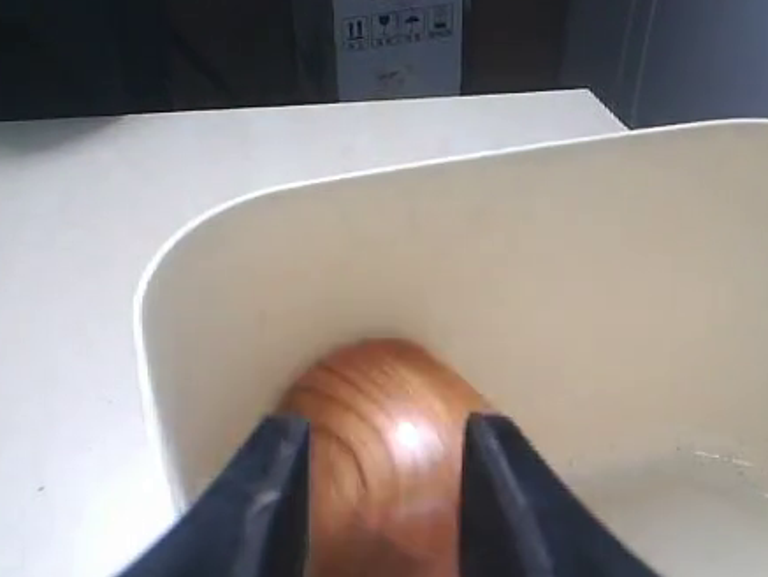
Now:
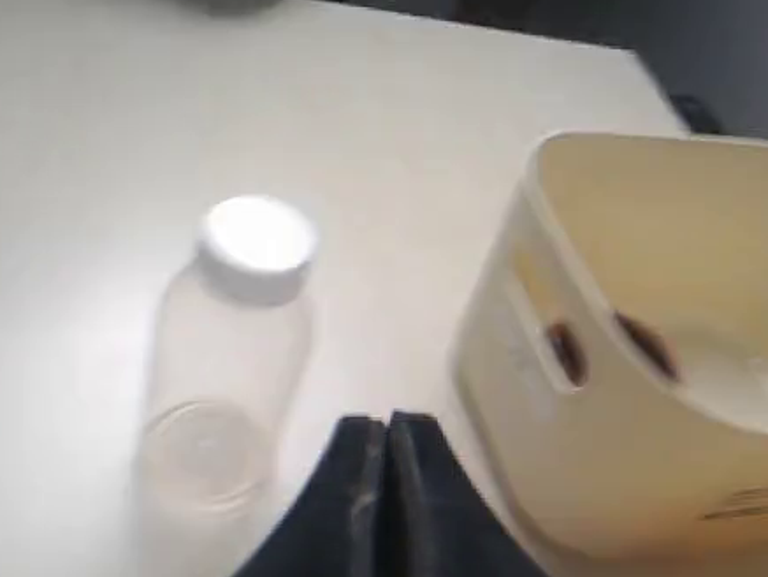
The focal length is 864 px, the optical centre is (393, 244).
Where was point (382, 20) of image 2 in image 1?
[247, 117]
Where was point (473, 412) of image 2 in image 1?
out of view
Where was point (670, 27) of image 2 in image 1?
[698, 77]
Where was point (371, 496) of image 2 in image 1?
on the gripper
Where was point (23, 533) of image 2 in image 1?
out of view
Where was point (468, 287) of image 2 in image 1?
hidden
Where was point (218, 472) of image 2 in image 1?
out of view
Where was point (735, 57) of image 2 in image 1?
out of view
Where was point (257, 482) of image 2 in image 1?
out of view
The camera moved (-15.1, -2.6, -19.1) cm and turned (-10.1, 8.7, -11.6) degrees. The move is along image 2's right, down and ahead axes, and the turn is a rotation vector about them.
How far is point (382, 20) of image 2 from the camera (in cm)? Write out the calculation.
In image 1: (247, 117)
Lens distortion: small
Corrected for the turn = (247, 117) rotated by (10.1, -8.7, 11.6) degrees = (145, -95)
Disparity in x = 145 − 382 = -237 px
Pixels from centre = 145 − 393 = -248 px
Depth = (focal length × move right − pixels from centre × move ahead) / disparity = (864 × (-15.1) − (-248) × (-19.1)) / (-237) = (-13046.4 − 4736.8) / (-237) = -17783.2 / (-237) = 75.0 cm
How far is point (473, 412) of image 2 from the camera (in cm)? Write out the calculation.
In image 1: out of view, so can't triangulate
Depth ≈ 46.5 cm
